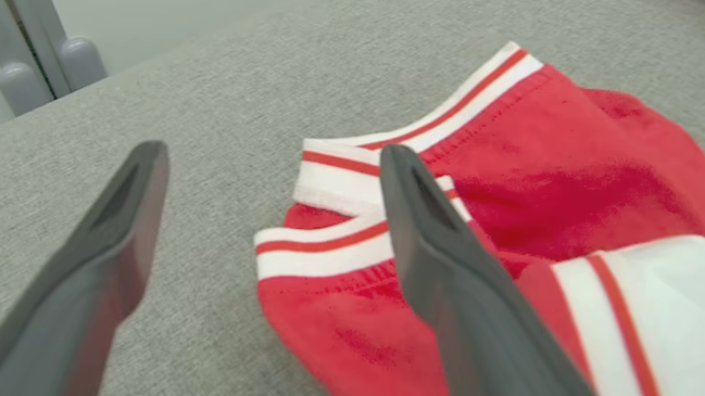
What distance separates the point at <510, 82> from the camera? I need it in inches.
7.8
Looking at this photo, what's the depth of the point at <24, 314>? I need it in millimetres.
65
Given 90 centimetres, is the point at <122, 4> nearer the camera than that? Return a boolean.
True
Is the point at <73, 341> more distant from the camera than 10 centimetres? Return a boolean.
False
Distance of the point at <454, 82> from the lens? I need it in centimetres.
27.8
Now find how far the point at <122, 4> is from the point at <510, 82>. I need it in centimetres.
48.8
